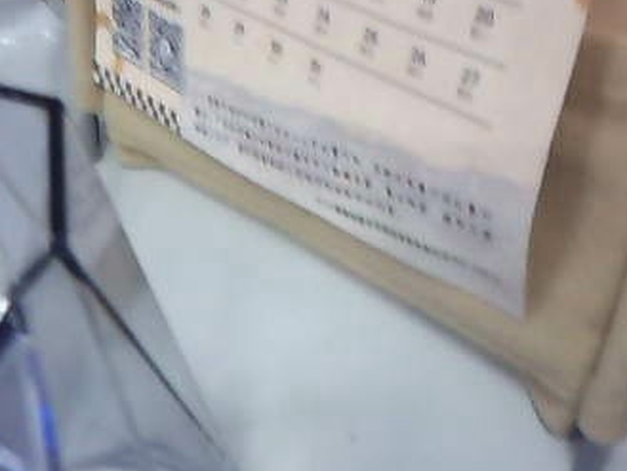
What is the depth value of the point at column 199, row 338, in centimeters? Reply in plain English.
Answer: The z-distance from the camera to the point at column 199, row 338 is 22.1cm.
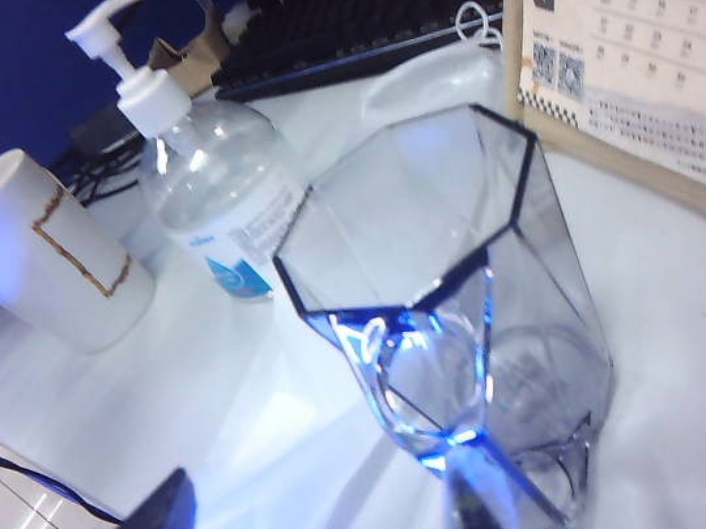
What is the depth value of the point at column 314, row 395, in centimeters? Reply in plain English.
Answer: The z-distance from the camera to the point at column 314, row 395 is 27.4cm.
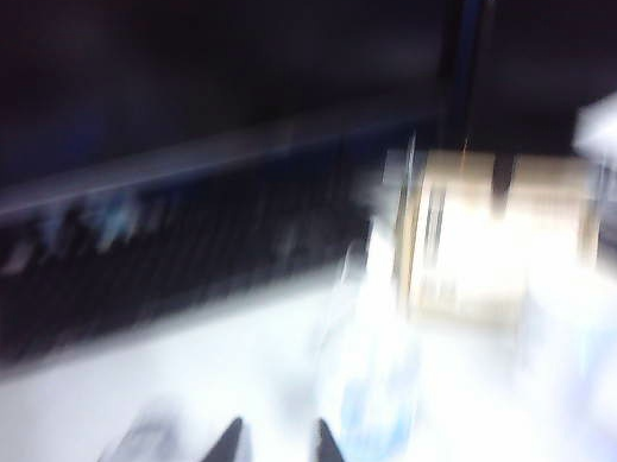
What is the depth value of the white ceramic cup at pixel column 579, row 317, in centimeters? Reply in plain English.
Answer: The z-distance from the camera to the white ceramic cup at pixel column 579, row 317 is 41.3cm.
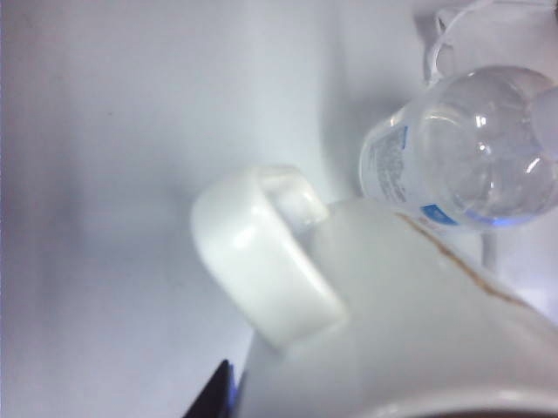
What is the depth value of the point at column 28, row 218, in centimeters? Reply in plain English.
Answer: The z-distance from the camera to the point at column 28, row 218 is 21.0cm.
